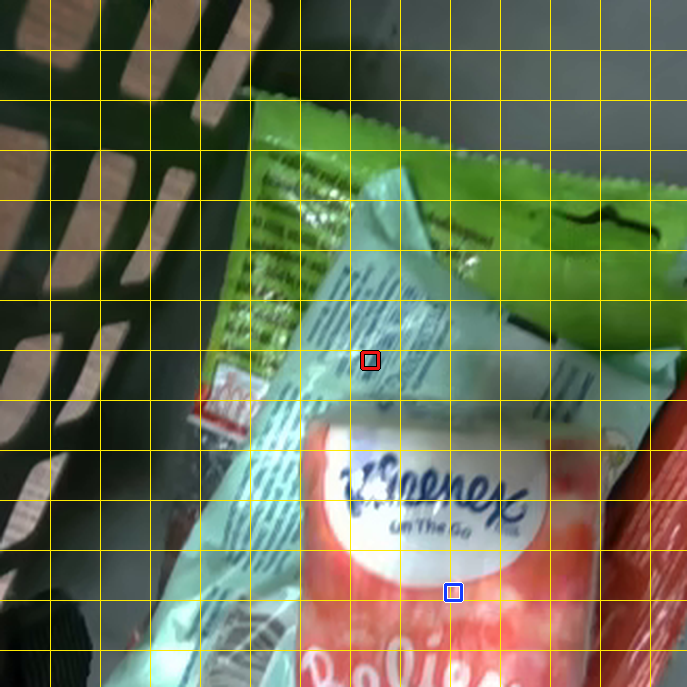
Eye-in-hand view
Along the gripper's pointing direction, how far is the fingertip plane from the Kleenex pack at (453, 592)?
0.010 meters.
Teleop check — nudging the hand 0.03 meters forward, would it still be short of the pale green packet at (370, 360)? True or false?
True.
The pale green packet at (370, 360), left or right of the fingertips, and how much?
Left by 0.012 meters.
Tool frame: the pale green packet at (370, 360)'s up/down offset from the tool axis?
Up by 0.015 meters.
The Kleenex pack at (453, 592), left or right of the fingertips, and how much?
Right by 0.004 meters.
